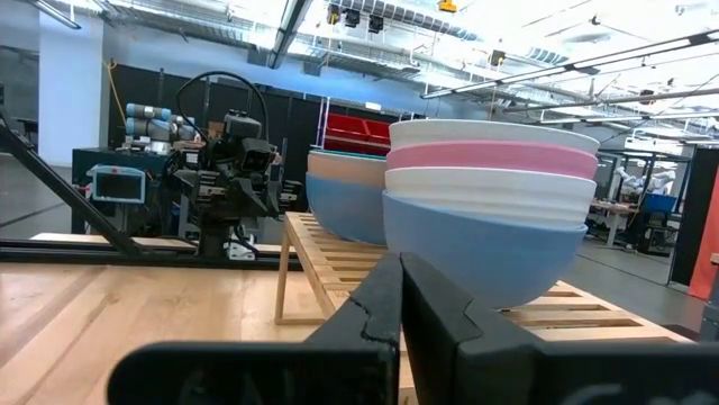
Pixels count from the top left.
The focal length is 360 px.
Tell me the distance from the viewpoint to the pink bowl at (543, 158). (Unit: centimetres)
20.6cm
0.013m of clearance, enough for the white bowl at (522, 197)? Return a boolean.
false
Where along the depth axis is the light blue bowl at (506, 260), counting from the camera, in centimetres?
21.4cm
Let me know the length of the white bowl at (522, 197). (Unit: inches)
5.2in
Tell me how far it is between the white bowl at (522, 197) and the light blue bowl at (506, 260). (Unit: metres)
0.039m
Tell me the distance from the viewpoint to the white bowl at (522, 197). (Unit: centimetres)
20.4cm
